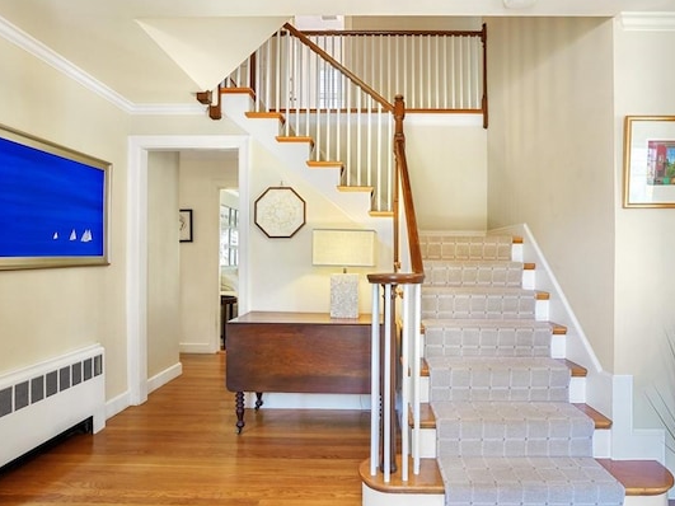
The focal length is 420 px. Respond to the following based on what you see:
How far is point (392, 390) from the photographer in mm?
1837

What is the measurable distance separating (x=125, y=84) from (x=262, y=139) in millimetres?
958

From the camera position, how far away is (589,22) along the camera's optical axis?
2185 millimetres

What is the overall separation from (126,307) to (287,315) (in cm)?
129

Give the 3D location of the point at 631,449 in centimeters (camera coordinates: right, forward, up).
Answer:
(142, 198, -95)

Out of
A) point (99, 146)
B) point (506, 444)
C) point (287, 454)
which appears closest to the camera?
point (506, 444)

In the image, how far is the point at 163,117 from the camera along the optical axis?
3.34 meters

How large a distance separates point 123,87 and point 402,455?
2.89 m

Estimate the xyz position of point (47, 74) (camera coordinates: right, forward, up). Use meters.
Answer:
(-1.66, 2.53, 1.03)

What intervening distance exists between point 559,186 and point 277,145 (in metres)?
2.01

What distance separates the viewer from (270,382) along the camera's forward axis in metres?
2.72

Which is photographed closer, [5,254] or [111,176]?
[5,254]

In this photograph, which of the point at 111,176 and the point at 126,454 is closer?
the point at 126,454

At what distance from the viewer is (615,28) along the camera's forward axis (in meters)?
1.98

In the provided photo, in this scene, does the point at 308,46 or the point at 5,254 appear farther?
the point at 308,46

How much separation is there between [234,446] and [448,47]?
4262 millimetres

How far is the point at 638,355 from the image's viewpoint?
200 centimetres

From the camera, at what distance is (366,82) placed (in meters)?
4.71

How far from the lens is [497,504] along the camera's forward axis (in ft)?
5.66

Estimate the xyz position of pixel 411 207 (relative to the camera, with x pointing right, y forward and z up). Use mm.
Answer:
(438, 2477, 266)

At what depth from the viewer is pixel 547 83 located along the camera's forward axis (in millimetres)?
2752

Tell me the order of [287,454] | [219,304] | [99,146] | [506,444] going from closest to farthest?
1. [506,444]
2. [287,454]
3. [99,146]
4. [219,304]

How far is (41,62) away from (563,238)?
3.19m
